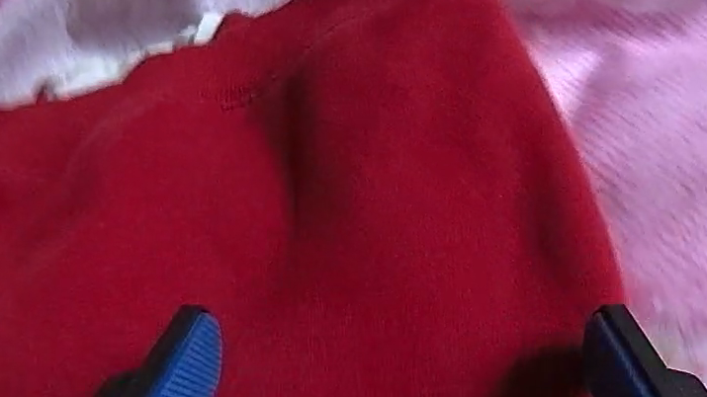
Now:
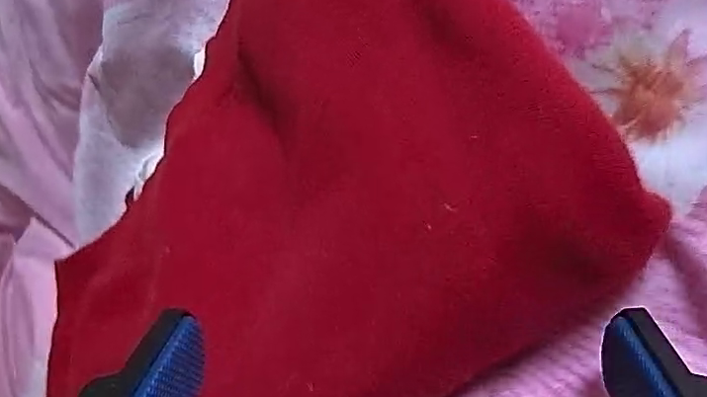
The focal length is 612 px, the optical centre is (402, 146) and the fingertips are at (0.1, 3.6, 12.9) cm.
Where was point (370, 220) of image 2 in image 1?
[365, 359]
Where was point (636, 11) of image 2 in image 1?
[684, 320]
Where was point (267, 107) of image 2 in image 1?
[293, 158]
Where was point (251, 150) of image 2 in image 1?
[250, 186]
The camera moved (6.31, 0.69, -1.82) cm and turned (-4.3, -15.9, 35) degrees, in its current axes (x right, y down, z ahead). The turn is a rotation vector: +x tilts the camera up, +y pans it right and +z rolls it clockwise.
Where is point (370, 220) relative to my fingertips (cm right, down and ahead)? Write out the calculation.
In image 1: (365, 359)
Lens distortion: small
With the camera's turn undone = (365, 359) rotated by (4.3, 15.9, -35) degrees = (646, 251)
Parallax in x = 646 − 370 = 276 px
Pixels from centre = 646 − 402 = 244 px
Depth = (focal length × move right − pixels from centre × move ahead) ÷ parallax = (612 × 6.31 − 244 × (-1.82)) ÷ 276 = (3861.72 − (-444.08)) ÷ 276 = 4305.8 ÷ 276 = 15.6 cm
Right of the camera = (x − centre x) × depth ÷ focal length = (370 − 402) × 15.6 ÷ 612 = -0.8 cm
Down from the camera = (y − centre y) × depth ÷ focal length = (220 − 146) × 15.6 ÷ 612 = 1.9 cm
From the fingertips = (right, down, depth) − fingertips = (-0.8, 1.9, 15.6) − (0.1, 3.6, 12.9) = (-0.9, -1.7, 2.7) cm
Between the fingers? no
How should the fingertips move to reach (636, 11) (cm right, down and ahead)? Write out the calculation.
In image 1: (684, 320)
Lens distortion: too large to triangulate
Depth ≈ 13.4 cm
Right of the camera ≈ 5.5 cm
Down from the camera ≈ -3.2 cm
From the fingertips = (right, down, depth) − fingertips = (5.5, -3.2, 13.4) − (0.1, 3.6, 12.9) = (5.4, -6.8, 0.5) cm
Between the fingers? no
